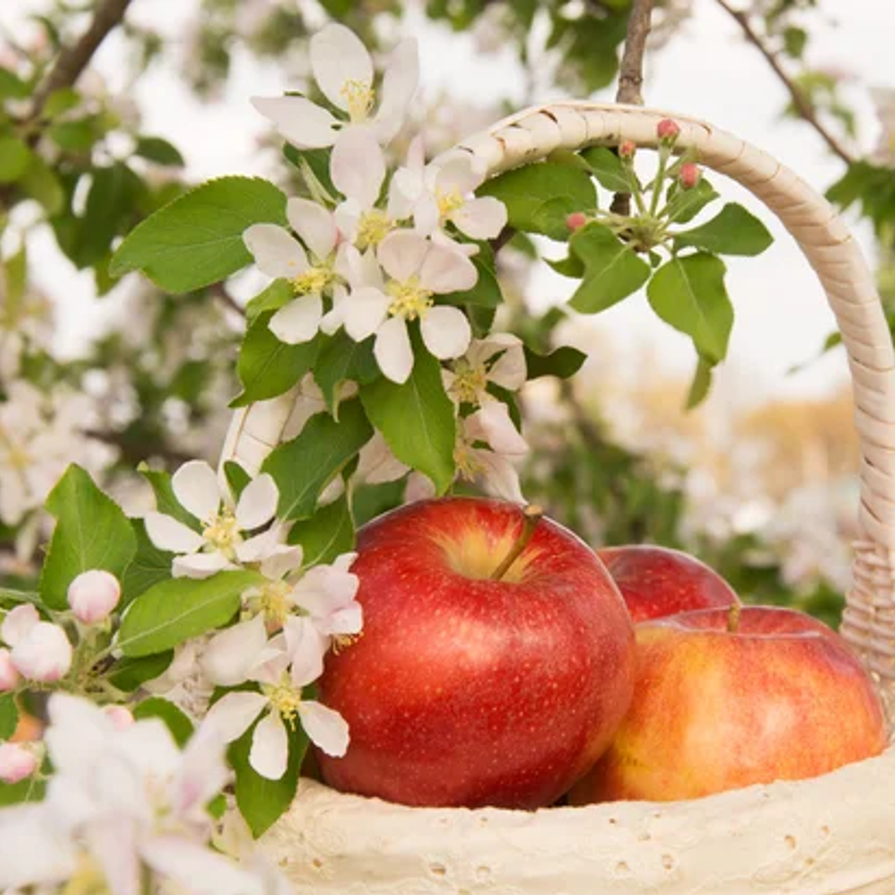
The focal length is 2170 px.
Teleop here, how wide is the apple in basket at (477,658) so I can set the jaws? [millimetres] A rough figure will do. 78 mm
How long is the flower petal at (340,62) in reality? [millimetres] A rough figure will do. 21 mm
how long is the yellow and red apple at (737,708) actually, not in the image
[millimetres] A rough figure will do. 84 mm
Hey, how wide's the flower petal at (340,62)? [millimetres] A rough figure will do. 14 mm
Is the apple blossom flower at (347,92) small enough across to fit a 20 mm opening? no
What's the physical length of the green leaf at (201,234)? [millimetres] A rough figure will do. 45 mm
